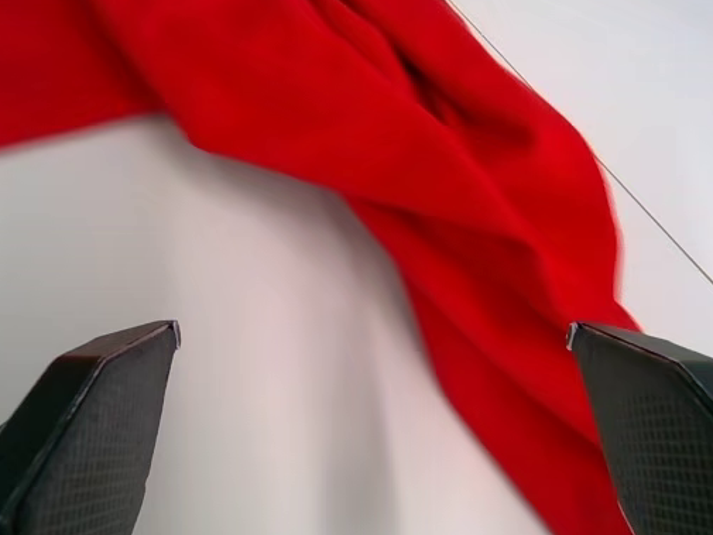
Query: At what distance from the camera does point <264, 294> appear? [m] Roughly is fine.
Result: 0.18
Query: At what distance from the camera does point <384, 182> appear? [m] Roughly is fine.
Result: 0.17
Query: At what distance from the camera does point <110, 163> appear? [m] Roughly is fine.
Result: 0.19
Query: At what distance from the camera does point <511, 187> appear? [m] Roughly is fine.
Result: 0.19
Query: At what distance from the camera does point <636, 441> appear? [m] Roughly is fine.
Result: 0.08
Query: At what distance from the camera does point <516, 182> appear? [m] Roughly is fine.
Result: 0.19
